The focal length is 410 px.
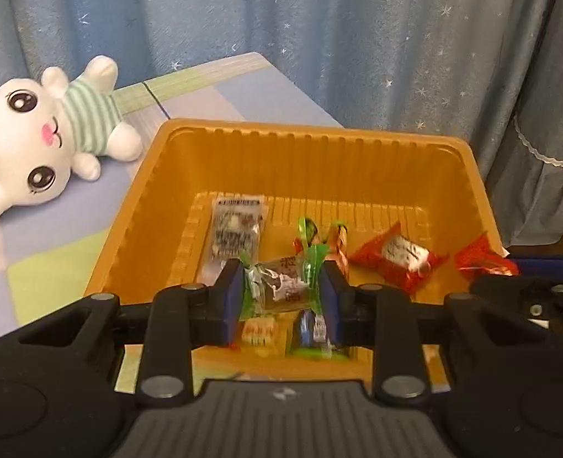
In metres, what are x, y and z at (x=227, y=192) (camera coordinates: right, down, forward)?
(-0.050, -0.033, 0.380)

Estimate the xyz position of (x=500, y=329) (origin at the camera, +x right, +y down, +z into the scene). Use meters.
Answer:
(0.050, 0.025, 0.084)

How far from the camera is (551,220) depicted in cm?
118.3

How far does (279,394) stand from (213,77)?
0.526 meters

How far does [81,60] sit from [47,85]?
0.834ft

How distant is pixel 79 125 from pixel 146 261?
0.559ft

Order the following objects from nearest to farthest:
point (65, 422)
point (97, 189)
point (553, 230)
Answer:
1. point (65, 422)
2. point (97, 189)
3. point (553, 230)

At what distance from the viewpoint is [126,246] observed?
0.271 meters

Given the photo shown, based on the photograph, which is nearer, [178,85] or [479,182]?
[479,182]

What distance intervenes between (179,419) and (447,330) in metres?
0.064

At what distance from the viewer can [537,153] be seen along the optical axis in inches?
41.31

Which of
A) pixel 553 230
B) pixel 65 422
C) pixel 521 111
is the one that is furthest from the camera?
pixel 553 230

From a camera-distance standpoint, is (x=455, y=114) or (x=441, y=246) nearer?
(x=441, y=246)

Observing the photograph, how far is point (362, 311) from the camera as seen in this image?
106mm

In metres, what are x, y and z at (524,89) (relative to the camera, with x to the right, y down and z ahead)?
(0.744, -0.399, 1.048)

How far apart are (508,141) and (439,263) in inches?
42.88

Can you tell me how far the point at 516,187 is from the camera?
116.6cm

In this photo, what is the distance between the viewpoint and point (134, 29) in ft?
1.791

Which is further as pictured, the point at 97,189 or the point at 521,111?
the point at 521,111

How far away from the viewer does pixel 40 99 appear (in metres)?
0.323

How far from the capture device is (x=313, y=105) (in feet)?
1.592

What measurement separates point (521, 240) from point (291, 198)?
1202 millimetres

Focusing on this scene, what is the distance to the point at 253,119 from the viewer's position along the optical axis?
463 mm
